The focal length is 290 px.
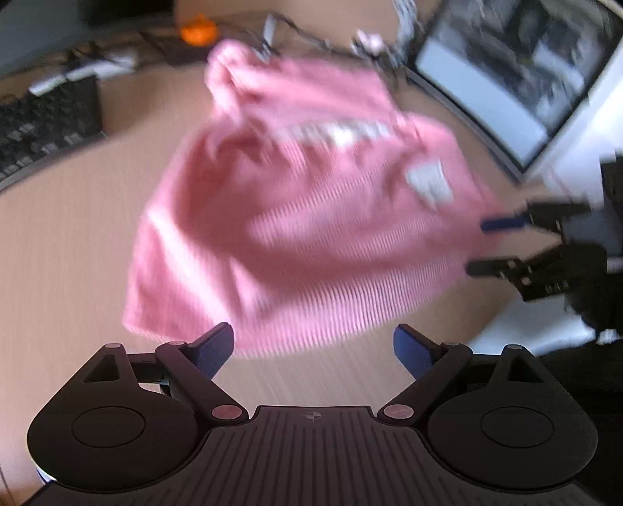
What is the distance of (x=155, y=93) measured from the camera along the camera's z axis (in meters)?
0.276

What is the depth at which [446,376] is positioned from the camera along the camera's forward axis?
7.3 centimetres

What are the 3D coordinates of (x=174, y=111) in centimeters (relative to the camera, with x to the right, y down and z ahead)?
(-14.8, -16.0, 26.4)

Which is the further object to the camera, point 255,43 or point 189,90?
point 255,43

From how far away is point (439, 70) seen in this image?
46.5 cm

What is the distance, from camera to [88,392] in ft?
0.177

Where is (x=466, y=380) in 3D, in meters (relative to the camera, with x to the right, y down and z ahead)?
(0.049, 0.039, 0.077)

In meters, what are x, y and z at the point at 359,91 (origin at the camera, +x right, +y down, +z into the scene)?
(0.061, -0.209, 0.319)

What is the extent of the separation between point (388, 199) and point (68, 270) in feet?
0.882

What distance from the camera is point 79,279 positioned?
15.2 cm

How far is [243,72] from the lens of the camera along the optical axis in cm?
25.5

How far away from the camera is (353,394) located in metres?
0.163

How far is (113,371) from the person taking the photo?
0.241 ft

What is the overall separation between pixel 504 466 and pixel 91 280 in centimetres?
22.1

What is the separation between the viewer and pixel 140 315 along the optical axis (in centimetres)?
15.5

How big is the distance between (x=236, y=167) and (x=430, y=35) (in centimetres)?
54.1

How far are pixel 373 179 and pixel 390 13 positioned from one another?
490mm

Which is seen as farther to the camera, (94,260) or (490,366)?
(94,260)

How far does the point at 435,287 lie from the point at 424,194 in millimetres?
111

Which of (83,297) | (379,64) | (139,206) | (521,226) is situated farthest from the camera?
(379,64)

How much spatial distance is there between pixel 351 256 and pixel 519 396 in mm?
158

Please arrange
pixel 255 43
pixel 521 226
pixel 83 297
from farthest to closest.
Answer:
pixel 255 43 > pixel 521 226 > pixel 83 297

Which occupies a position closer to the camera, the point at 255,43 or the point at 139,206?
the point at 139,206
